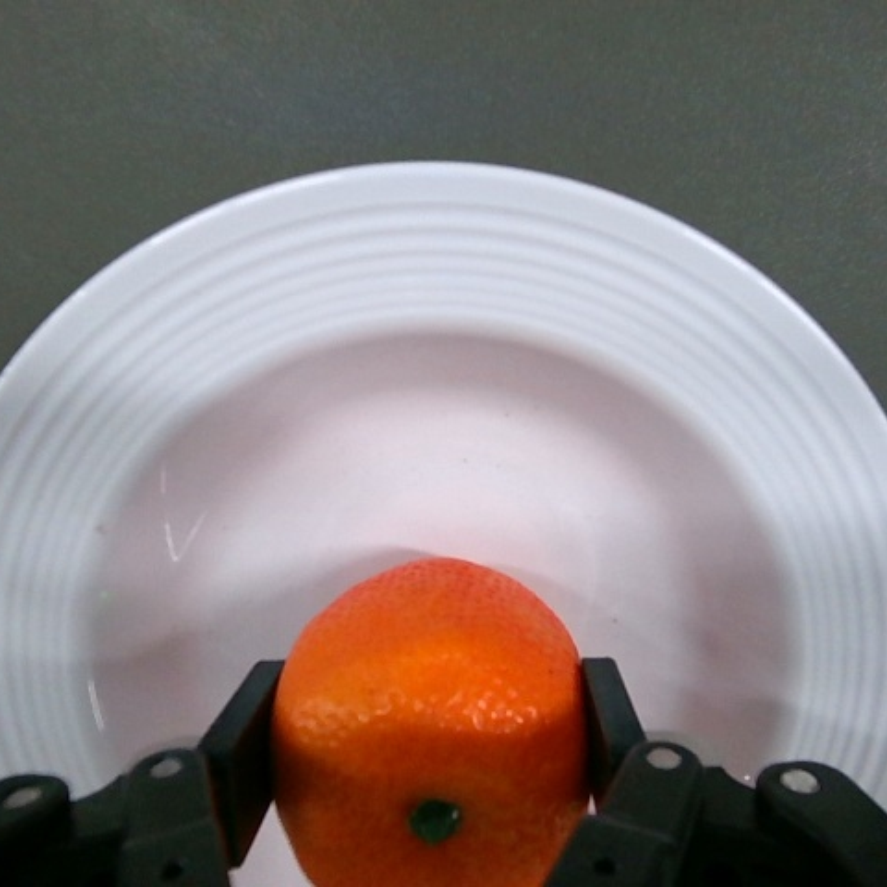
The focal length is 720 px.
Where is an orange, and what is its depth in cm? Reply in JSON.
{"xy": [429, 747], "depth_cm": 12.0}
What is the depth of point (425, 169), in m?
0.133
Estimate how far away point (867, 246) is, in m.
0.170
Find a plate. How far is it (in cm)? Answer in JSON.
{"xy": [359, 370], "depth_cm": 15.5}
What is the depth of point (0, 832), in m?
0.096
